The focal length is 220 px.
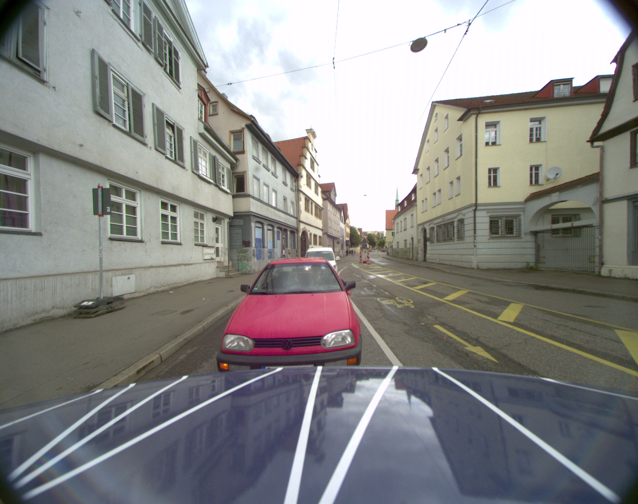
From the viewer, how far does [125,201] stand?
6.95m

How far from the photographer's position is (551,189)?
14.7m

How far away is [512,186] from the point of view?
1504cm

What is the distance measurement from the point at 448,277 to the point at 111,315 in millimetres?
14931

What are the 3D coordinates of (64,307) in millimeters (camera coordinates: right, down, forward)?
(-5653, 1183, 4959)

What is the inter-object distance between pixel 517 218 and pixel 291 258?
17.7m

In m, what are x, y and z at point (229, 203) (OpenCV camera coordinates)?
(-5.39, -3.02, 13.31)

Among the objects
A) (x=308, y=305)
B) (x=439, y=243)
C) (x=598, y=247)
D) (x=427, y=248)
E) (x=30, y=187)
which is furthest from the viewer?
(x=427, y=248)

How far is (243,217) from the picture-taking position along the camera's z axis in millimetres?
14148

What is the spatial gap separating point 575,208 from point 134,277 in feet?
78.0

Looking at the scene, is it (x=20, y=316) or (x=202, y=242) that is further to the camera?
(x=202, y=242)

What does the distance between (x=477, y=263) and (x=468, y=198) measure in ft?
15.4

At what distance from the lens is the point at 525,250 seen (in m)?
15.1

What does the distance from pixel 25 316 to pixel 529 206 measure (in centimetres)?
2249

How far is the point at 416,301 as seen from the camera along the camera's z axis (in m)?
7.06

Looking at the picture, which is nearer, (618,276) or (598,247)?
(618,276)

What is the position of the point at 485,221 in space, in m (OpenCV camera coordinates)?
(11.37, -2.26, 15.45)

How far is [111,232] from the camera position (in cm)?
639

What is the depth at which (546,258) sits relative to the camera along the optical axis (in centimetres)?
1500

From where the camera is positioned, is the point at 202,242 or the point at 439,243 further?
the point at 439,243

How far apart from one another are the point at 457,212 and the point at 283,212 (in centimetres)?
1430

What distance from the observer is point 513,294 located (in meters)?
7.93

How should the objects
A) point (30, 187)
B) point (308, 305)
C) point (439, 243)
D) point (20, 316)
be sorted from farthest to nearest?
point (439, 243)
point (30, 187)
point (20, 316)
point (308, 305)
